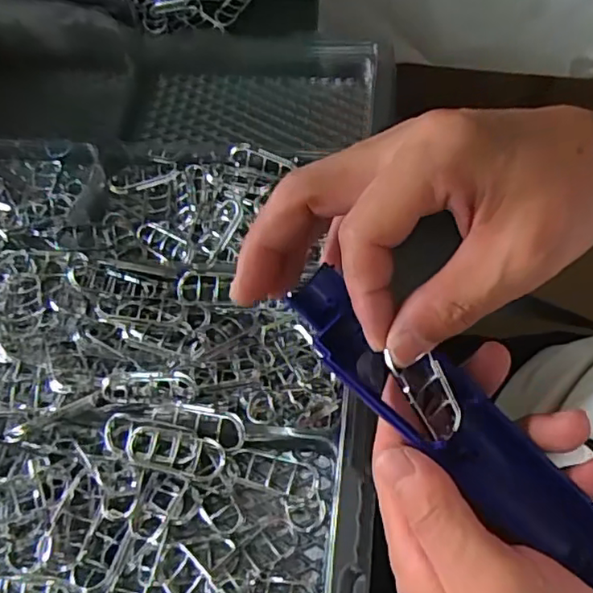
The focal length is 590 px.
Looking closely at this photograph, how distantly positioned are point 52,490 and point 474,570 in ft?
0.799

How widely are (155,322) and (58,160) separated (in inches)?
7.29

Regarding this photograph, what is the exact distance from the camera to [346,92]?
484 mm

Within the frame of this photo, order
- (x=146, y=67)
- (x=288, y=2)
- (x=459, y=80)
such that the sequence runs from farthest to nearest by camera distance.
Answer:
1. (x=459, y=80)
2. (x=288, y=2)
3. (x=146, y=67)

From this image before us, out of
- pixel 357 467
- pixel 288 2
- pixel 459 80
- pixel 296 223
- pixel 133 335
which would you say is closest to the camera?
pixel 296 223

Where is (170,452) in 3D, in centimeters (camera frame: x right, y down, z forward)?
(-6.9, 8.6, 33.6)

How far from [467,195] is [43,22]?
461 mm

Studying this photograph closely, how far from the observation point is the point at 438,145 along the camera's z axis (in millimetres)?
201

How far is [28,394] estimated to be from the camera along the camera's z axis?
1.139ft

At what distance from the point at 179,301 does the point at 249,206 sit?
9.2 centimetres

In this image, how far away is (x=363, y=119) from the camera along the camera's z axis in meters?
0.463

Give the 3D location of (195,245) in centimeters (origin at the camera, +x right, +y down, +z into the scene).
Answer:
(-6.8, -3.5, 41.0)

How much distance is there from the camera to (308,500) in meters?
0.330

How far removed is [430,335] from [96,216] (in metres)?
0.304

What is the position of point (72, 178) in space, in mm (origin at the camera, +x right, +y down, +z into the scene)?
(-173, -92, 472)

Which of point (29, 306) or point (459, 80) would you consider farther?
point (459, 80)

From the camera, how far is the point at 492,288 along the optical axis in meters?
0.208

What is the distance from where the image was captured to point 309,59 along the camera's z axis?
1.592 feet

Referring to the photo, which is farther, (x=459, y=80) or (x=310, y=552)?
(x=459, y=80)

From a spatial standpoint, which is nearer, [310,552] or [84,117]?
[310,552]

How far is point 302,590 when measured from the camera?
0.312 meters

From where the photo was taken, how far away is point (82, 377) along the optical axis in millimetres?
349

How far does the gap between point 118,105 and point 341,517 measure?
1.346ft
